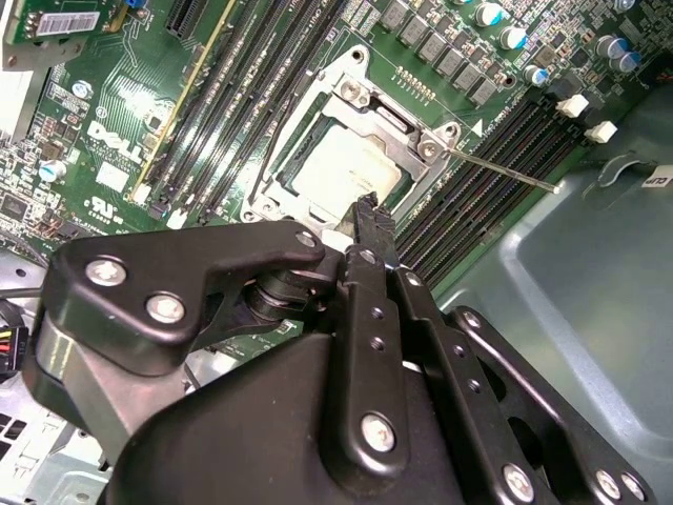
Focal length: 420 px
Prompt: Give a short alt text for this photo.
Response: Black robot gripper reaching toward a CPU socket

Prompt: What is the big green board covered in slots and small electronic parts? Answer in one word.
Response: Motherboard

Prompt: How distant is the spot at pixel 240,388 from the cpu located at 352,169? [cm] Round it.
Response: 15 cm

Prompt: what is distance of the cpu located at 352,169 to the camera
[cm] Round it.
Response: 20 cm

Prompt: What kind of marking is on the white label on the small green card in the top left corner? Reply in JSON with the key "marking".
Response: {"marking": "barcode"}

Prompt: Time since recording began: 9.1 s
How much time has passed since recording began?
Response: 9.1 s

